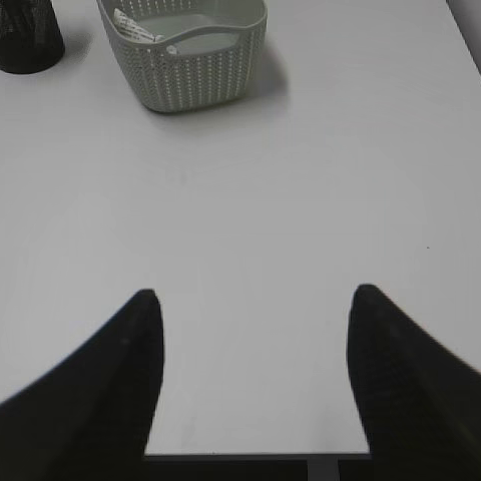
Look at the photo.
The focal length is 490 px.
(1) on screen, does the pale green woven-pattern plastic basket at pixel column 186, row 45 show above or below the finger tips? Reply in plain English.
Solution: The pale green woven-pattern plastic basket at pixel column 186, row 45 appears above the finger tips in the picture.
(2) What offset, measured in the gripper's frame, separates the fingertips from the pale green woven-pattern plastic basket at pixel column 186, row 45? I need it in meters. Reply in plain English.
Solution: 0.060 metres left, 0.033 metres up and 0.388 metres forward from the fingertips.
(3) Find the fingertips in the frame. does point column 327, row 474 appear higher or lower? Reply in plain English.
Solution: In the frame, point column 327, row 474 appears lower than the fingertips.
